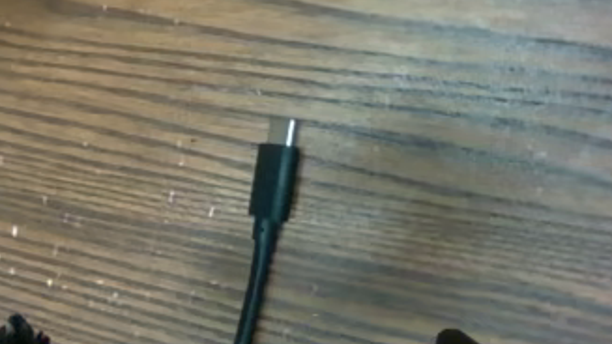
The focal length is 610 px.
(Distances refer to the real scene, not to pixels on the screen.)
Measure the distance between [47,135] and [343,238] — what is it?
9.6cm

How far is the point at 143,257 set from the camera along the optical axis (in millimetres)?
176

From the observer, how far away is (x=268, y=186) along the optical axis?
166 mm

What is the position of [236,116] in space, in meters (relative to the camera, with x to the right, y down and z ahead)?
(-0.020, -0.016, 0.171)

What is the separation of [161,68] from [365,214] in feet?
0.24

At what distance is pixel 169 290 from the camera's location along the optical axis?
175 millimetres

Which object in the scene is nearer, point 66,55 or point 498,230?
point 498,230

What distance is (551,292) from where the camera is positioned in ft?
0.52

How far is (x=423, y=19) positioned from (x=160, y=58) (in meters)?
0.08

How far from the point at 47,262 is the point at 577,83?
0.16 meters

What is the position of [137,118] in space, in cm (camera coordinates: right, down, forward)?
(-5.0, -1.6, 17.6)

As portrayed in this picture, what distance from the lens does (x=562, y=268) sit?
15.7cm

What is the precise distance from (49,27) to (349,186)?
4.14 inches

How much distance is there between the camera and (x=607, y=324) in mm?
156

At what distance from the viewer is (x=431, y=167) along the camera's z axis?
0.16m

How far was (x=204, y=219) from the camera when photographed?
0.17m

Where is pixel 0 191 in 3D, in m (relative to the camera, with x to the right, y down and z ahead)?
(-0.097, 0.006, 0.184)

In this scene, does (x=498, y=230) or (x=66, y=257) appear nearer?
(x=498, y=230)

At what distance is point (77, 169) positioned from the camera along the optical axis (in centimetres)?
18.0

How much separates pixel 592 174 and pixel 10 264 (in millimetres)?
167

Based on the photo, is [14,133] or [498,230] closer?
[498,230]
